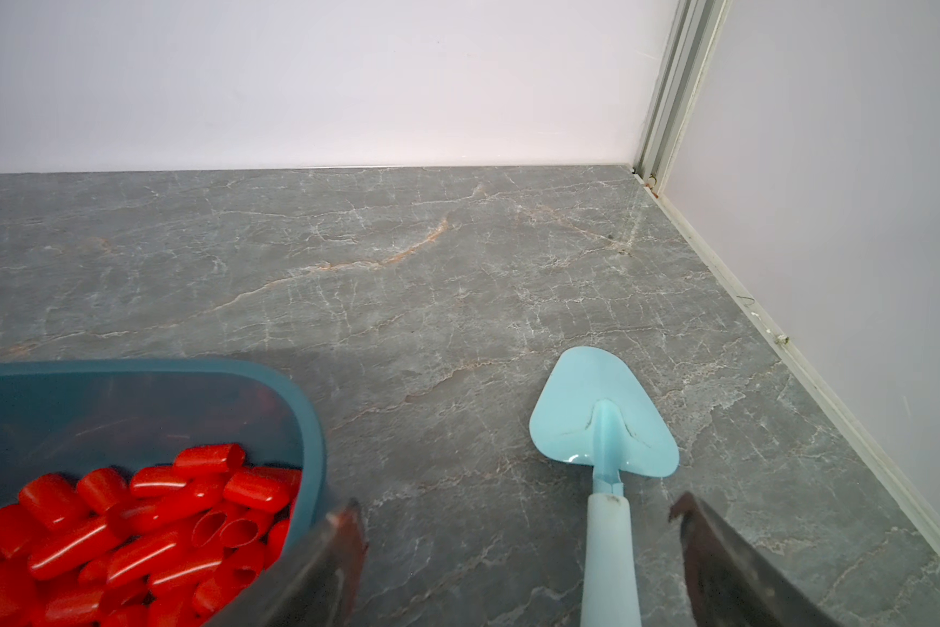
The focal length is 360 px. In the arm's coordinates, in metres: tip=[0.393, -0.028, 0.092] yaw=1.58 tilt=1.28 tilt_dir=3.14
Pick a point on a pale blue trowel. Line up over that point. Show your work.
Pale blue trowel: pixel (596, 422)
Going straight down, the gripper lands at: (510, 596)
Gap right in the image ≈ 0.039 m
Gap up in the image ≈ 0.061 m
Image right, in the arm's axes = (cos(yaw), sin(yaw)) = (cos(1.58), sin(1.58)) = (-0.009, 1.000)
Image up, in the arm's axes = (-sin(yaw), cos(yaw)) = (-1.000, -0.009)
Move = gap right * image right + gap up * image up = 0.039 * (-0.009, 1.000) + 0.061 * (-1.000, -0.009) = (-0.061, 0.038) m
Target = tip + move = (0.393, -0.028) + (-0.061, 0.038) = (0.332, 0.010) m
Length of the move = sqrt((-0.061)^2 + 0.038^2) = 0.072 m
Lined up before moving (within 0.02 m)? 0.072 >= 0.02, so no
